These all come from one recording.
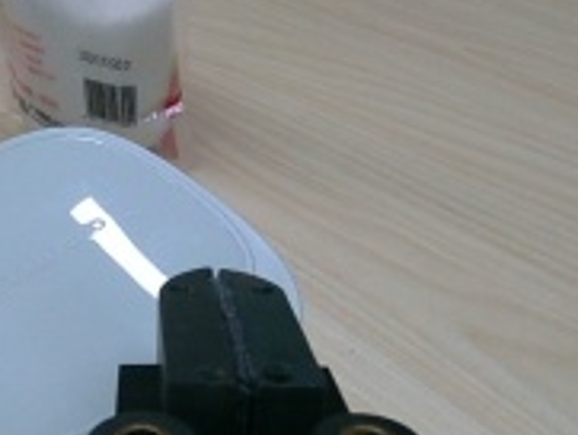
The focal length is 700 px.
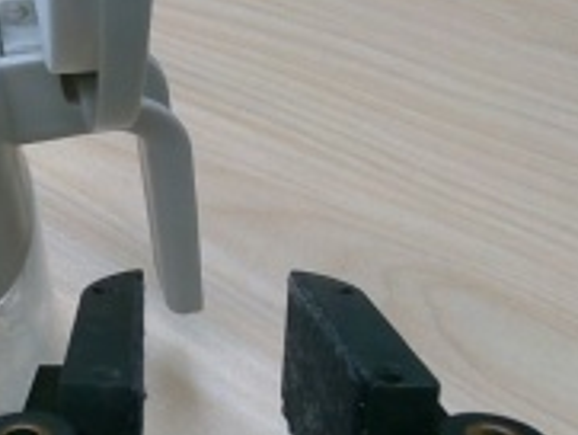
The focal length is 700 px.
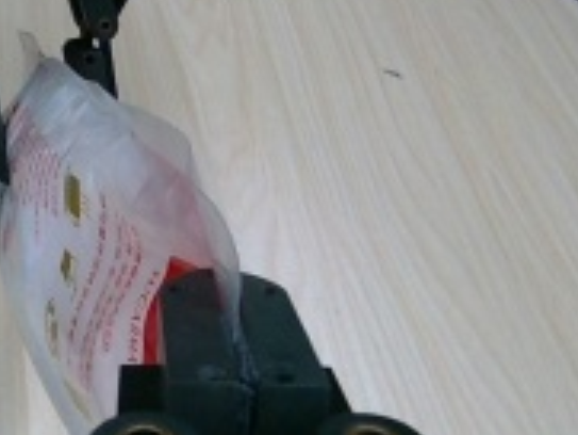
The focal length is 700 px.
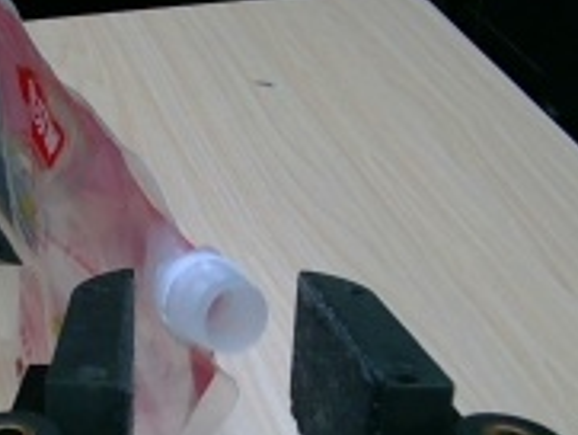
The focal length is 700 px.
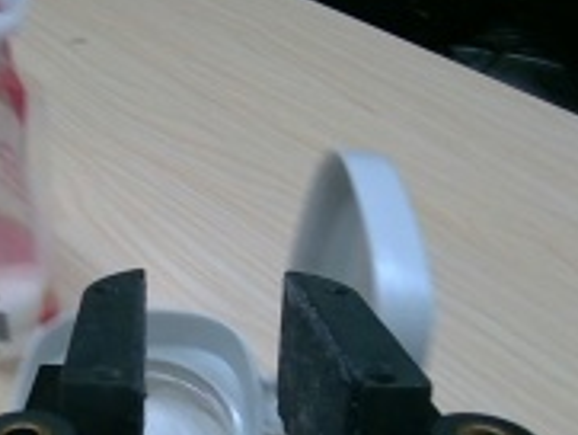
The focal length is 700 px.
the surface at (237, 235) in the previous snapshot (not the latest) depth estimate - 429mm
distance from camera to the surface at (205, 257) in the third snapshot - 118mm
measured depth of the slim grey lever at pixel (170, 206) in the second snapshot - 151mm
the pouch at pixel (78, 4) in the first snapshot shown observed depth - 279mm
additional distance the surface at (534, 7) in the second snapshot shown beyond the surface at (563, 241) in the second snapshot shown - 105mm
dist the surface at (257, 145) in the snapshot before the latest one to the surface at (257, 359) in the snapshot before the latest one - 173mm
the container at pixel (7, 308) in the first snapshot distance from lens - 110mm
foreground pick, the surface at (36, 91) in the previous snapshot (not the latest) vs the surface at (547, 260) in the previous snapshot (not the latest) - the surface at (36, 91) in the previous snapshot (not the latest)
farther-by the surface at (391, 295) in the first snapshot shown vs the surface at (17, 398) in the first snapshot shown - 198mm
